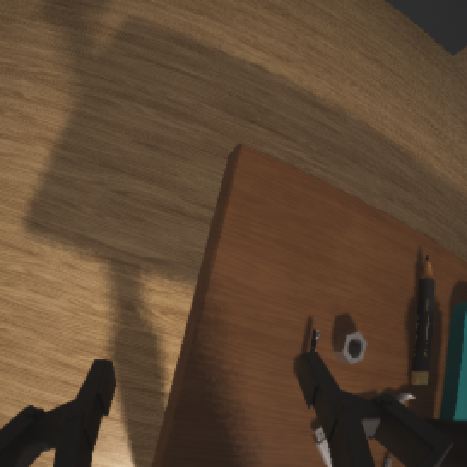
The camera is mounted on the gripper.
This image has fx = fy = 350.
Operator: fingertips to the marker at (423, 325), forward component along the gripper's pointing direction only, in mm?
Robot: 145 millimeters ahead.
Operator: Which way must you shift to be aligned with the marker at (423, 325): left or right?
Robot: Right.
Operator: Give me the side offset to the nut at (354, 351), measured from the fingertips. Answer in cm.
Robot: I'd say 13.6 centimeters to the right.
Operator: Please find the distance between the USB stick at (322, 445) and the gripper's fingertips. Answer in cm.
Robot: My estimate: 19.1 centimeters.
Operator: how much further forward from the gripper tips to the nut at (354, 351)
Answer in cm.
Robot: 12.1 centimeters in the pointing direction.
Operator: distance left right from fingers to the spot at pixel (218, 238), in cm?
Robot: 1.4 centimeters to the right, approximately.
